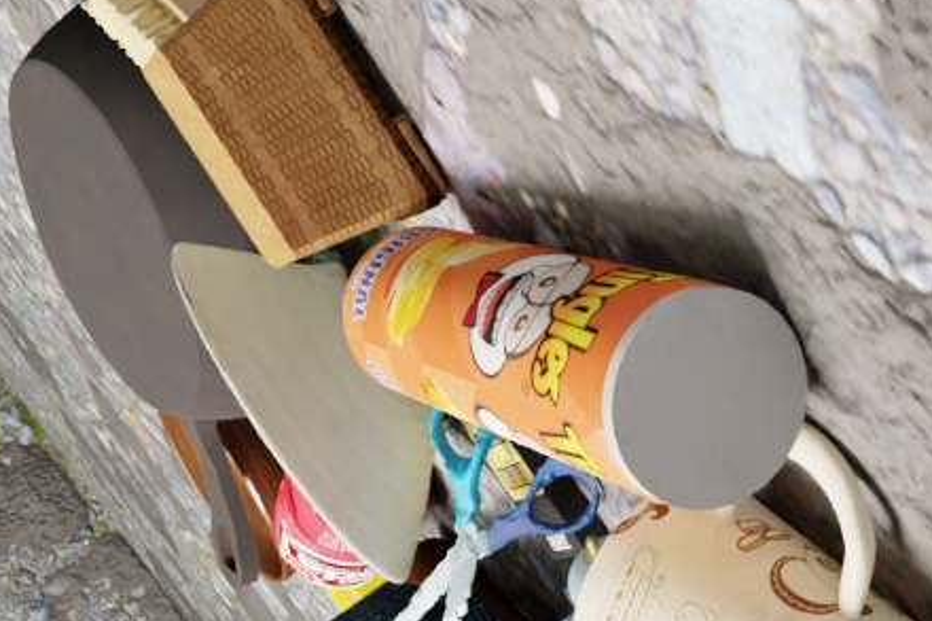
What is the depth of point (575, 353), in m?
0.588
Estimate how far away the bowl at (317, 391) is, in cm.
84.8
